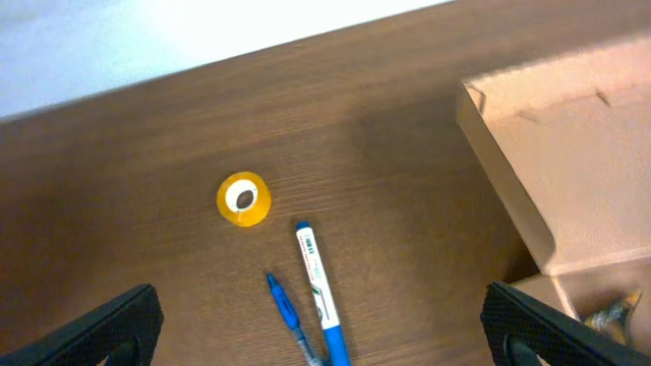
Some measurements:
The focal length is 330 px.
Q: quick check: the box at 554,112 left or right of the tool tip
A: Right
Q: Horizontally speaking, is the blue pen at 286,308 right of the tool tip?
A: No
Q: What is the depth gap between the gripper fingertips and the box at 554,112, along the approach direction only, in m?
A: Around 0.188 meters
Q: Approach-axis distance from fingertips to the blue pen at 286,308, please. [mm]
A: Around 149 millimeters
